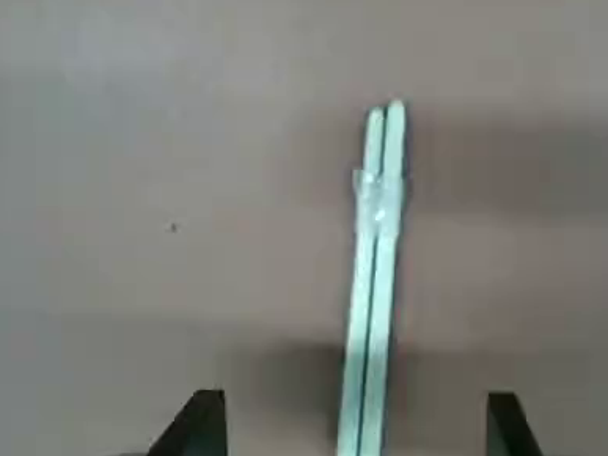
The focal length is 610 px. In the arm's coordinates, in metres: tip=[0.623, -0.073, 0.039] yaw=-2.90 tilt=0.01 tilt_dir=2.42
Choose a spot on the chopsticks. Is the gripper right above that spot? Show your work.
Chopsticks: at (374, 319)
Going straight down, the gripper lands at: (366, 358)
Offset right in the picture ≈ 0.003 m
Offset up in the picture ≈ 0.013 m
Picture right, in the arm's axes = (cos(yaw), sin(yaw)) = (cos(-2.90), sin(-2.90)) = (-0.971, -0.239)
Picture up, in the arm's axes = (-sin(yaw), cos(yaw)) = (0.239, -0.971)
Move = offset right × picture right + offset up × picture up = 0.003 × (-0.971, -0.239) + 0.013 × (0.239, -0.971) = (0.000, -0.013) m
Target = tip + move = (0.623, -0.073) + (0.000, -0.013) = (0.623, -0.086) m
Length of the move = √(0.000² + (-0.013)²) = 0.013 m
Lined up (within 0.02 m)? 0.013 < 0.02, so yes
